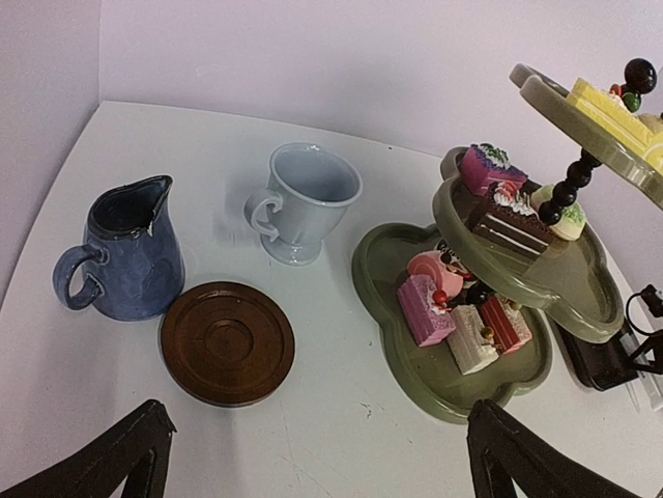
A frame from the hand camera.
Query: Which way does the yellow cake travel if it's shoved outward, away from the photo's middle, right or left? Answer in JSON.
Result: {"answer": "right"}
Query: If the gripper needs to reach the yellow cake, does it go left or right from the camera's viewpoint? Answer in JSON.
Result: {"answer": "right"}
